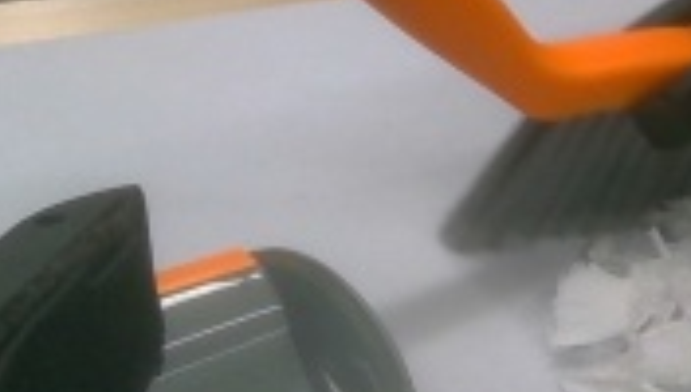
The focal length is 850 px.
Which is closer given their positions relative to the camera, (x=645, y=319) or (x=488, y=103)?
(x=645, y=319)

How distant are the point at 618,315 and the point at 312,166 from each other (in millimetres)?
123

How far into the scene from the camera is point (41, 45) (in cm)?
38.6

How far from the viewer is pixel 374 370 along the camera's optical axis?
20.7 centimetres

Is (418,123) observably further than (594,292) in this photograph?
Yes

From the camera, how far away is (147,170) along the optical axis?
307 mm

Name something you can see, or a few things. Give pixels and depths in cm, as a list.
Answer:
- scraps [685, 354]: 24.2 cm
- bristles [618, 170]: 28.4 cm

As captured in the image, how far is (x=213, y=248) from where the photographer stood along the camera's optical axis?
0.273 metres

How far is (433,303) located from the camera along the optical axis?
0.257 m

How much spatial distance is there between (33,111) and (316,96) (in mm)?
109

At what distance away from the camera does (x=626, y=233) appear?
0.951 ft

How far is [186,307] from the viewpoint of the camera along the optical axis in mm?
246

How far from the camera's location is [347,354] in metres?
0.220

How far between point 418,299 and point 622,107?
0.086 m

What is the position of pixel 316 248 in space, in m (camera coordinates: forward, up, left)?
(0.275, -0.017, 0.009)

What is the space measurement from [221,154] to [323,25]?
0.439ft

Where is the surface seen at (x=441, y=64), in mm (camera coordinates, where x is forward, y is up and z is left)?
(396, 62, -46)

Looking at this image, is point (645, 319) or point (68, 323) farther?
point (645, 319)
